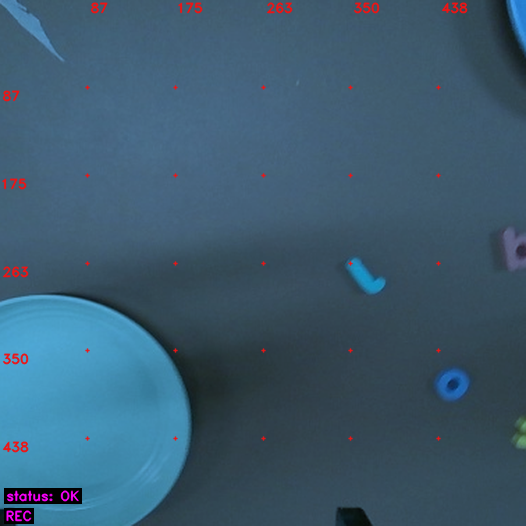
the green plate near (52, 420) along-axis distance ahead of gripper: 246 millimetres
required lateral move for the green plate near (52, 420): left
